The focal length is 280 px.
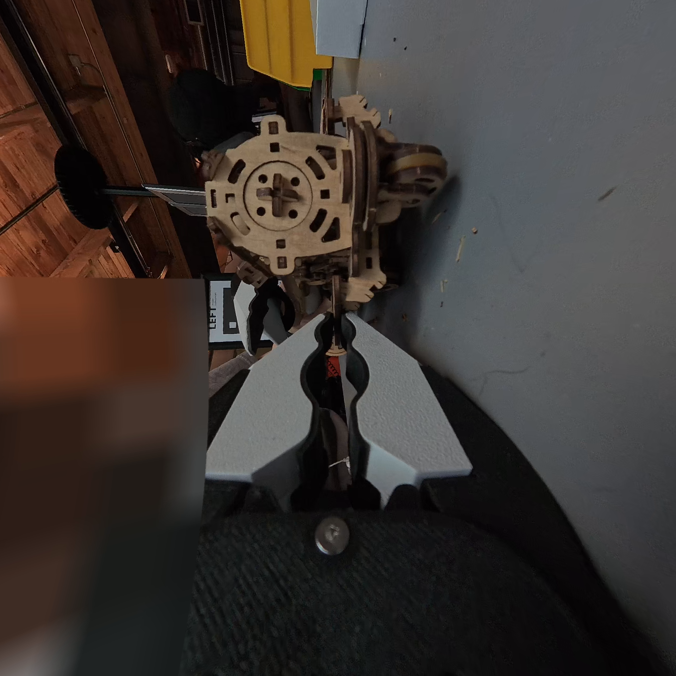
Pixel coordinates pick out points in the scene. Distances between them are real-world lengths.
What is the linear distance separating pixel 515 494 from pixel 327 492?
27.0 centimetres

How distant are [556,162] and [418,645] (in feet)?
0.285

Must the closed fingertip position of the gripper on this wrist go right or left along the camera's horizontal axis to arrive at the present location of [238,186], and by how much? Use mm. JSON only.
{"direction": "left", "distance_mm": 39}

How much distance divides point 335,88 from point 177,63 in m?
6.761

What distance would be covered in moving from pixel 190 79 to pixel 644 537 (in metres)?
0.814

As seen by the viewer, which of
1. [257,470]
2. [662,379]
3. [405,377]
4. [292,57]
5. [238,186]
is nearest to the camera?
[662,379]

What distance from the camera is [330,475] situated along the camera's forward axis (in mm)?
309

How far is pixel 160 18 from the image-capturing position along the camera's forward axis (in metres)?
4.219

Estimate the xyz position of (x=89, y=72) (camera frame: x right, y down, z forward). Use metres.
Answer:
(-3.128, -3.355, 3.577)

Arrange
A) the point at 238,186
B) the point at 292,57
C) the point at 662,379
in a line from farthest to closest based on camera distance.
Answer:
1. the point at 292,57
2. the point at 238,186
3. the point at 662,379

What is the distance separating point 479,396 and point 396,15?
0.188 meters

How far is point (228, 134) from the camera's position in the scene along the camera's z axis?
1.649m

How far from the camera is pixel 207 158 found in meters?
0.116

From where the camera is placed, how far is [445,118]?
0.326 ft

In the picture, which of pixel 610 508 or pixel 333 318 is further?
pixel 333 318

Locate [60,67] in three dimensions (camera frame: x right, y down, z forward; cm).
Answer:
(-328.4, -319.7, 335.5)

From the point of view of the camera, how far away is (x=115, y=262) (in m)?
4.260

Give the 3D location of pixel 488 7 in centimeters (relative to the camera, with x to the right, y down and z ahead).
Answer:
(4.0, -8.9, 7.6)

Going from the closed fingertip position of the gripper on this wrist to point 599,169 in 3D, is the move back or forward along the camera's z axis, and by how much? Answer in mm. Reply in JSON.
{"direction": "back", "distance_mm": 103}

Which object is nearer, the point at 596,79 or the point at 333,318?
the point at 596,79

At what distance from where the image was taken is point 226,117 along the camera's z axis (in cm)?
57.0

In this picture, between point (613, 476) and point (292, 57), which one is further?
point (292, 57)

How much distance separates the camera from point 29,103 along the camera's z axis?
2925 millimetres

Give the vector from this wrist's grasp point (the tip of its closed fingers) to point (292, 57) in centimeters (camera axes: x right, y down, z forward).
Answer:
(-5.3, -32.3, 18.7)

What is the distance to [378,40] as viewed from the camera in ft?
0.563

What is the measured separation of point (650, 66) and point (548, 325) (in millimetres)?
42

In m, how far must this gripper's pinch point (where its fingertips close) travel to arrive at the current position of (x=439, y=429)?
0.092
